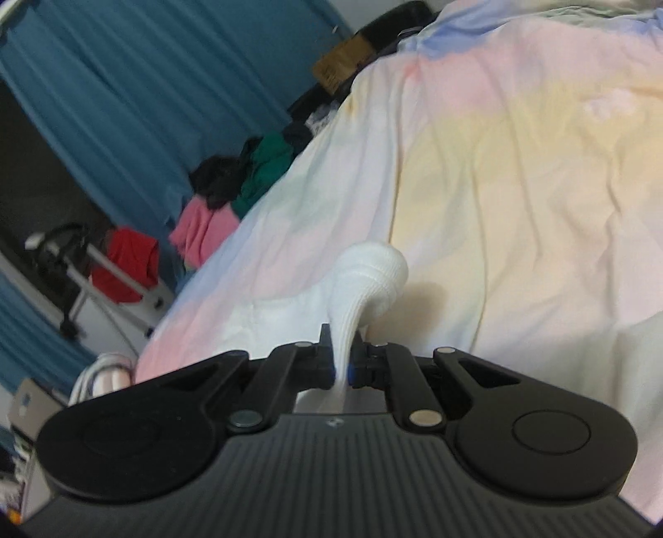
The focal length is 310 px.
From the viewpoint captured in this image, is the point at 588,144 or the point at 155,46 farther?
the point at 155,46

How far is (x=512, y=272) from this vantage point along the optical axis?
19.1 centimetres

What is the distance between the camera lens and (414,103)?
40.8 cm

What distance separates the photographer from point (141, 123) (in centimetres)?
125.9

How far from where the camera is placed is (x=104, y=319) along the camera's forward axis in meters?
1.507

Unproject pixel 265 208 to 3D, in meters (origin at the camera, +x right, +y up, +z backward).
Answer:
(-0.124, 0.094, -0.511)

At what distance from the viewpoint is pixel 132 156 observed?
4.231 ft

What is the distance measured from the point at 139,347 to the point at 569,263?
2.137 meters

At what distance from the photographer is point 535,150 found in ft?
0.773

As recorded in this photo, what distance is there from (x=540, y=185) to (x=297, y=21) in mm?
1924

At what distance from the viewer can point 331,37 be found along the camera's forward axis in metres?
1.587

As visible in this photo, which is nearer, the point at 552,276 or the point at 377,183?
the point at 552,276

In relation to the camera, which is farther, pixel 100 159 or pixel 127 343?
pixel 127 343

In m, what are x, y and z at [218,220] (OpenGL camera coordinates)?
(-0.518, 0.188, -1.264)

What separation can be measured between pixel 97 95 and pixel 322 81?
1233mm

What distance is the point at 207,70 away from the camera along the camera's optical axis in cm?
133.7

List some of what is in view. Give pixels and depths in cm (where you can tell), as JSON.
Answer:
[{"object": "brown box", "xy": [344, 62], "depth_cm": 130.6}, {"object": "pastel sheet", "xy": [518, 186], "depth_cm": 22.9}, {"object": "garment", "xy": [365, 277]}]

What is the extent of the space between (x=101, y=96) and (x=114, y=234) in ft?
2.561
